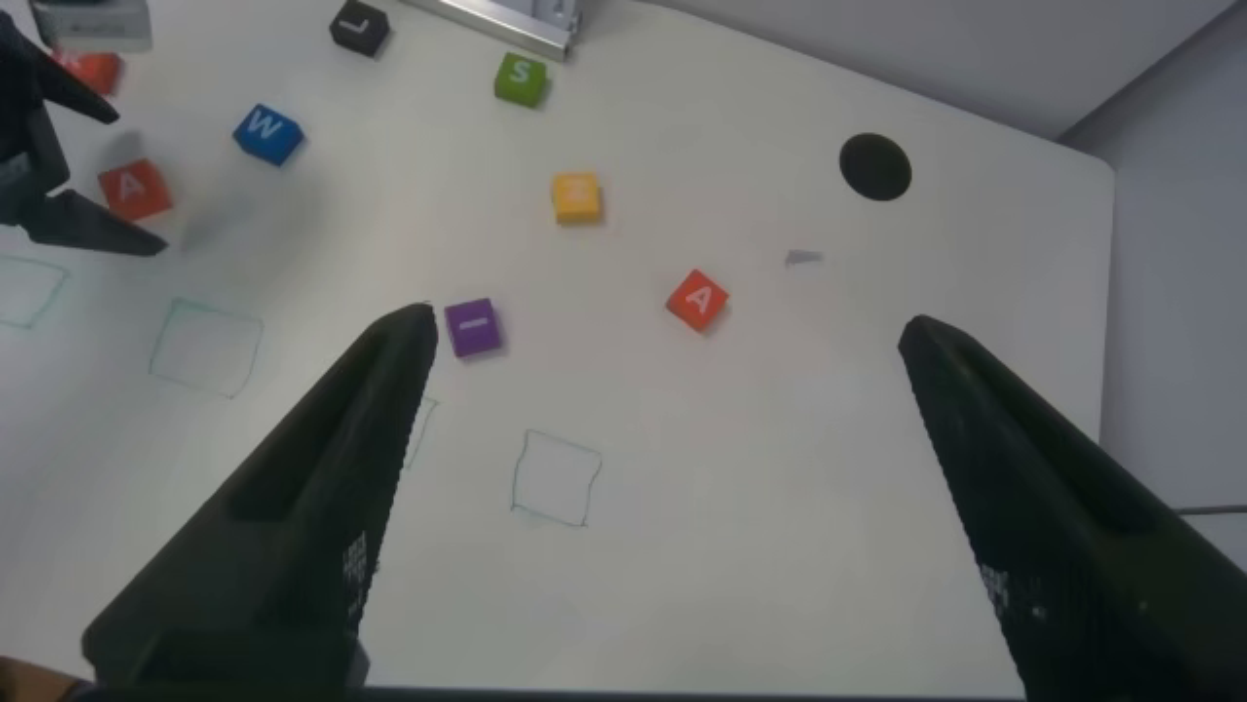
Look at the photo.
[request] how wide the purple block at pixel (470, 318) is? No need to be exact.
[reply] 1 in
